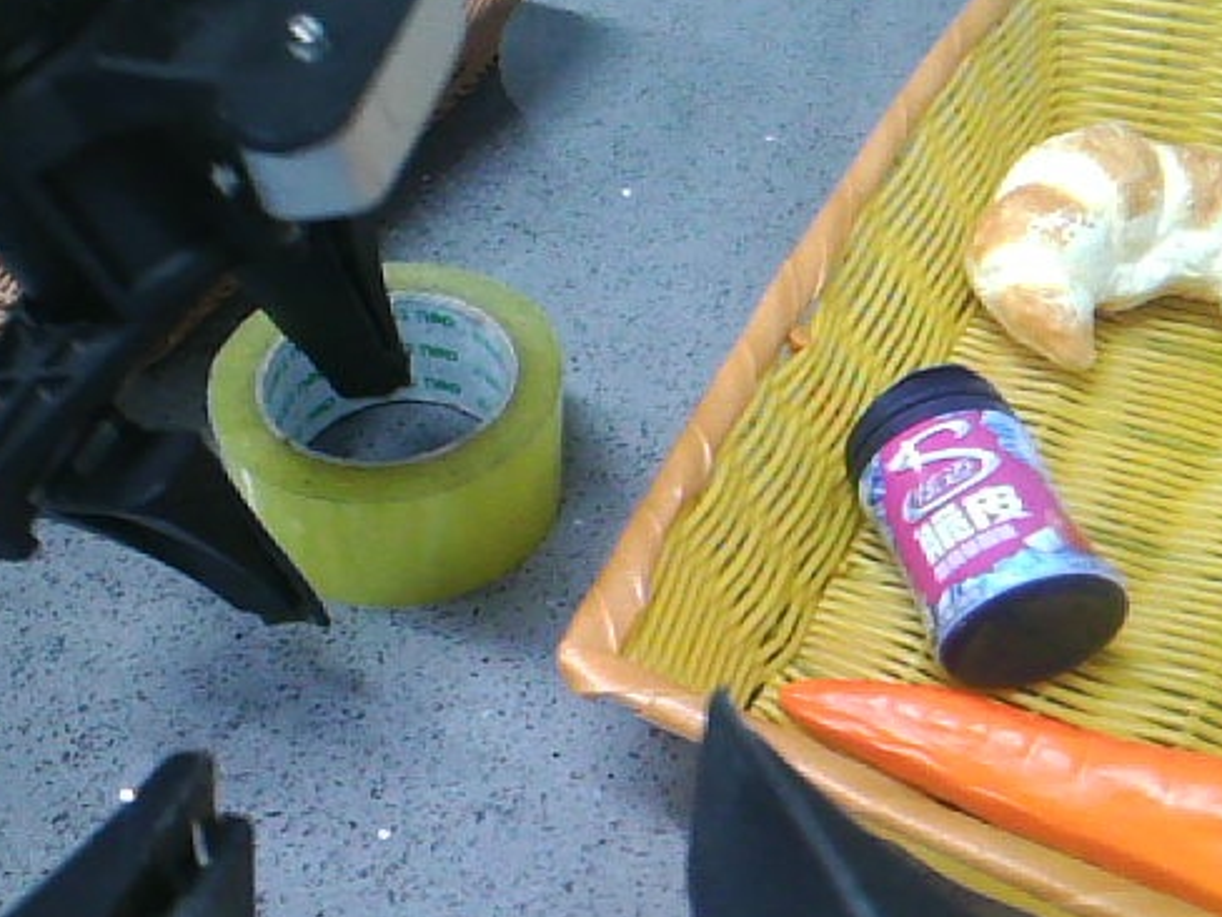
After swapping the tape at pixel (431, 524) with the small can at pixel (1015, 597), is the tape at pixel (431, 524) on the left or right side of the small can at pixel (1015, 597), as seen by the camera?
right

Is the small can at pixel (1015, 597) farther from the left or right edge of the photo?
left

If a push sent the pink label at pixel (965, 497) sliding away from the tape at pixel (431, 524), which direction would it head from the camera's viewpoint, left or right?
right

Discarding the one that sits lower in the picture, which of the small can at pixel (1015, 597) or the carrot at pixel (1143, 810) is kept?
the small can

